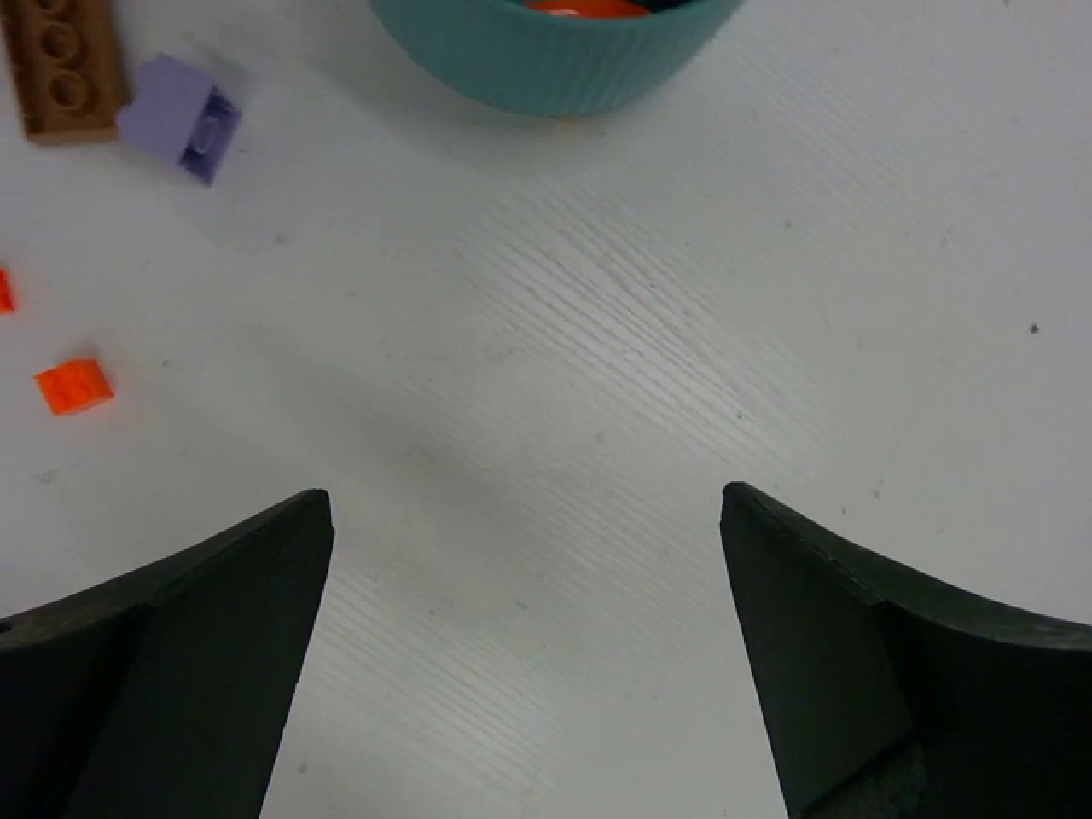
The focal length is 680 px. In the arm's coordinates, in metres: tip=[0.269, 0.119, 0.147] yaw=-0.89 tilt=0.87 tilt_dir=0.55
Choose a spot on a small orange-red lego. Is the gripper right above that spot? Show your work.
Small orange-red lego: at (74, 384)
Spot straight below the gripper: (490, 459)
Offset right in the picture ~ -0.148 m
Offset up in the picture ~ 0.030 m
Picture right, in the arm's axes = (cos(yaw), sin(yaw)) = (cos(-0.89), sin(-0.89)) = (0.629, -0.777)
Picture up, in the arm's axes = (-sin(yaw), cos(yaw)) = (0.777, 0.629)
Move = offset right * picture right + offset up * picture up = -0.148 * (0.629, -0.777) + 0.030 * (0.777, 0.629) = (-0.070, 0.134) m
Target = tip + move = (0.269, 0.119) + (-0.070, 0.134) = (0.199, 0.253) m
Distance to move = sqrt((-0.070)**2 + 0.134**2) = 0.151 m
Lined up (within 0.02 m)? 0.151 >= 0.02, so no
